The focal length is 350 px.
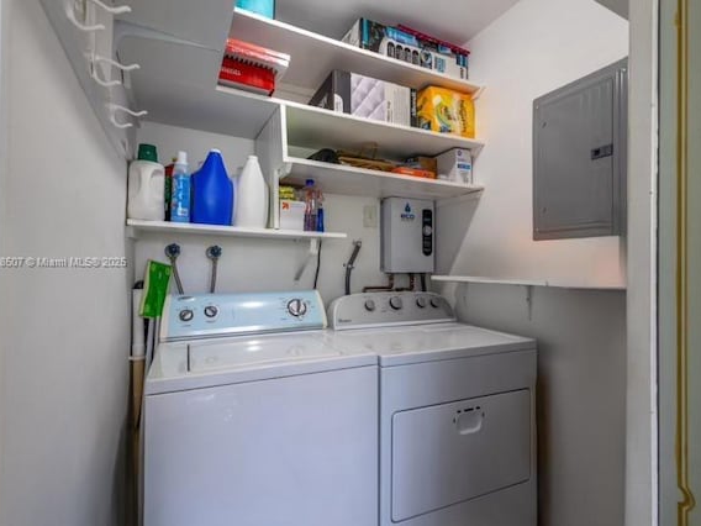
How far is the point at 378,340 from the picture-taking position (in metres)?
1.51

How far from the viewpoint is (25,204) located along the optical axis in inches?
19.2

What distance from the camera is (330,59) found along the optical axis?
1640 millimetres

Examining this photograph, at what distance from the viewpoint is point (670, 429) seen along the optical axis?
1.43 feet

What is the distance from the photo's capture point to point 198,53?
1141 mm

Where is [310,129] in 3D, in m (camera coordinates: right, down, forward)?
(-0.19, -0.63, 1.68)

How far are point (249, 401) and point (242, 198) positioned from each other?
2.80ft

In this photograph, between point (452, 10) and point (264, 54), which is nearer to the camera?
point (264, 54)

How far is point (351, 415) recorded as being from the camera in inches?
45.8

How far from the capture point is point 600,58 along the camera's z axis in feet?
4.38

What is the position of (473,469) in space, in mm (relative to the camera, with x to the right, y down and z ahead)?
(467, 783, 1327)

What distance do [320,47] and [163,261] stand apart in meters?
1.18

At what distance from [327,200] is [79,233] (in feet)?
4.41

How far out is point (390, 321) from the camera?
6.03ft

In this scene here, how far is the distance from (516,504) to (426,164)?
1.66 meters

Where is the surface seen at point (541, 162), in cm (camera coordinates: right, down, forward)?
(83, -43, 150)

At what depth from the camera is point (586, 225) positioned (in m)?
1.33

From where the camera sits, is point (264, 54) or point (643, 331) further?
point (264, 54)

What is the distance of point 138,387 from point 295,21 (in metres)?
1.79

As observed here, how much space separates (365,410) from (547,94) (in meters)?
1.49

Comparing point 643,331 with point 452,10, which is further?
point 452,10

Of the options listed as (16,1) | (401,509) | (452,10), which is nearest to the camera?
(16,1)

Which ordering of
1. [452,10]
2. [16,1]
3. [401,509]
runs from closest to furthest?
[16,1] → [401,509] → [452,10]
